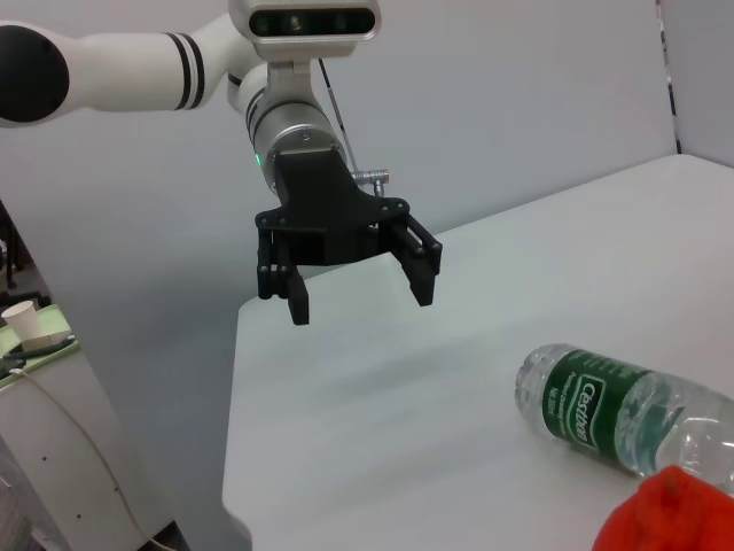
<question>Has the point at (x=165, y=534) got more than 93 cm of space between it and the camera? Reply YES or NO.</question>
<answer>YES</answer>
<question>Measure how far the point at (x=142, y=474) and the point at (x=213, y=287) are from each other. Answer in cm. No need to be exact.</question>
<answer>around 103 cm</answer>
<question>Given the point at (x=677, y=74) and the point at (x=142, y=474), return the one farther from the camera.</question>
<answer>the point at (x=142, y=474)</answer>
